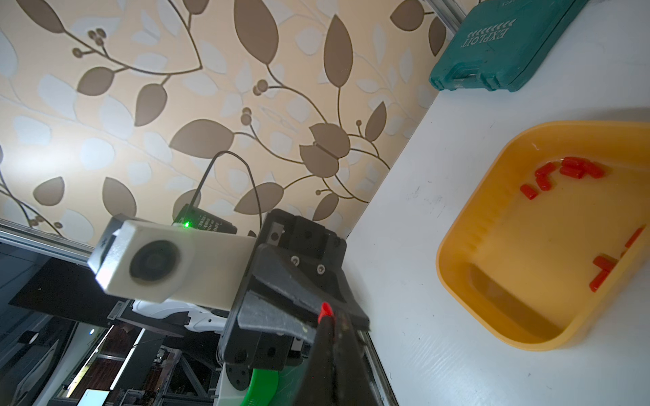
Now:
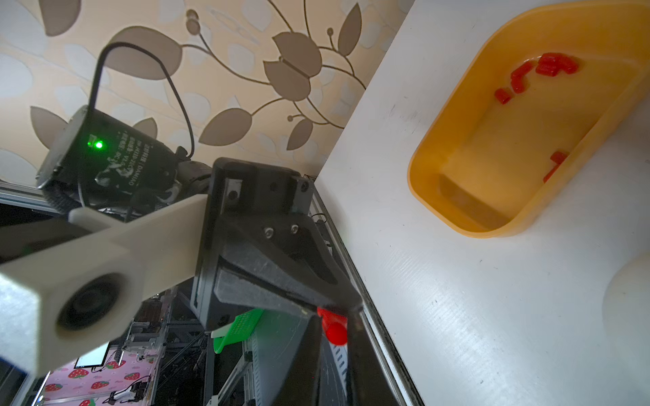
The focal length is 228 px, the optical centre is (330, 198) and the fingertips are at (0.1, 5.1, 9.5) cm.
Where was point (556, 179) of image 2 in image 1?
[607, 288]
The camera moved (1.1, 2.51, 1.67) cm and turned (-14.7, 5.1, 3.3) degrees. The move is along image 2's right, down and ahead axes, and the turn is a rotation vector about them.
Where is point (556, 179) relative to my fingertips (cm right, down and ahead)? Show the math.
Same point in image 1: (607, 288)
Lens distortion: small, but non-square pixels can throw off triangulation
Depth ~ 21.0 cm
Right of the camera ~ 21.0 cm
Down from the camera ~ -1.7 cm
From the fingertips = (right, down, depth) - fingertips = (21.0, -1.7, 21.0) - (0.1, 5.1, 9.5) = (20.9, -6.8, 11.5) cm
Is that point where the fingertips would close? no
